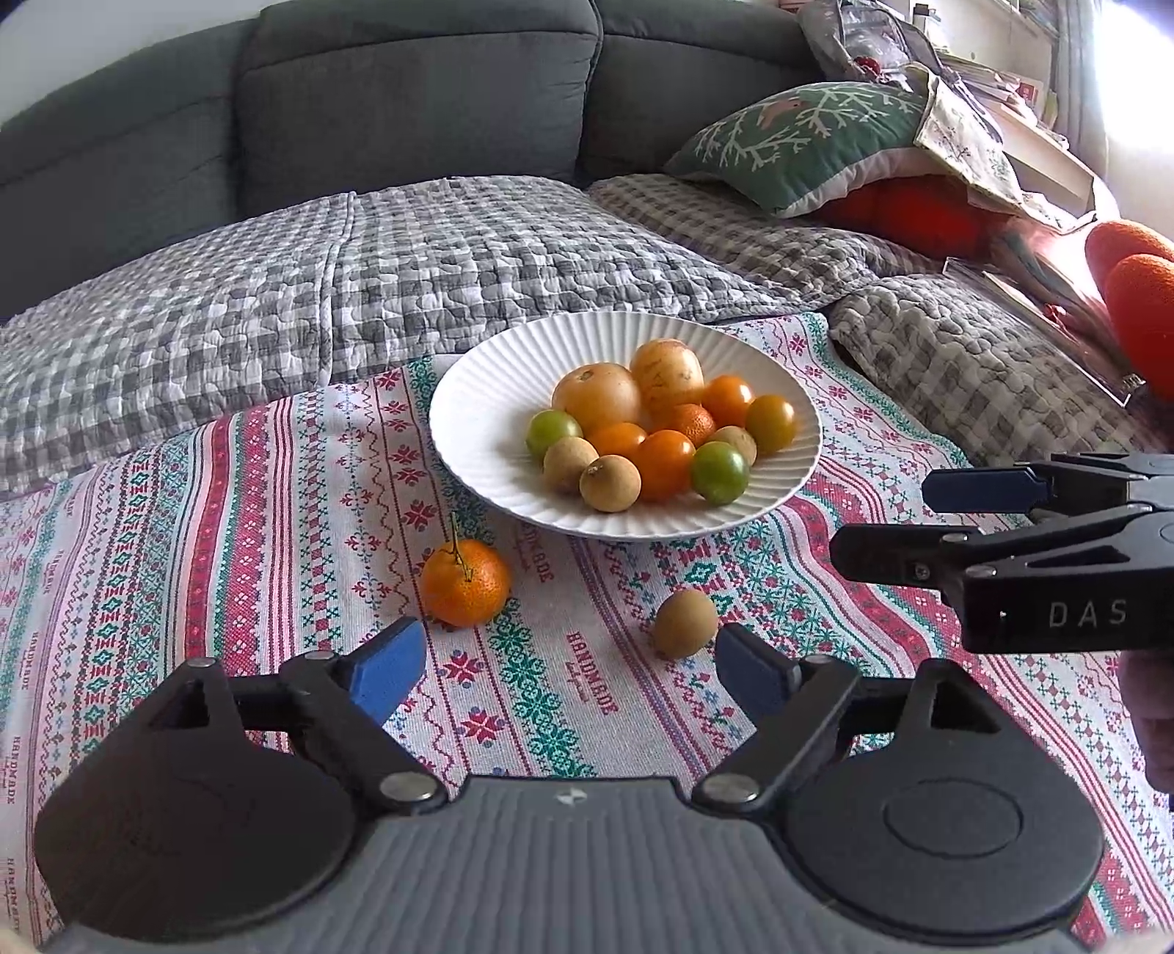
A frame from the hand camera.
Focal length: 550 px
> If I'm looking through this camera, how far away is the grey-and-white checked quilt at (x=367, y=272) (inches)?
15.4 inches.
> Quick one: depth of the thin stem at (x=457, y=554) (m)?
About 0.221 metres from the camera.
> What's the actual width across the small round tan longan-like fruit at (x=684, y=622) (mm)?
Something like 30 millimetres.
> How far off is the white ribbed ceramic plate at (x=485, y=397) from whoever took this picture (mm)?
It's roughly 313 millimetres from the lens.
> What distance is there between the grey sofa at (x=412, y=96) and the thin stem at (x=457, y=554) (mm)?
About 777 millimetres, straight-line.
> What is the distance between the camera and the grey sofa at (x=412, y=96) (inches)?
The grey sofa at (x=412, y=96) sits about 24.8 inches away.
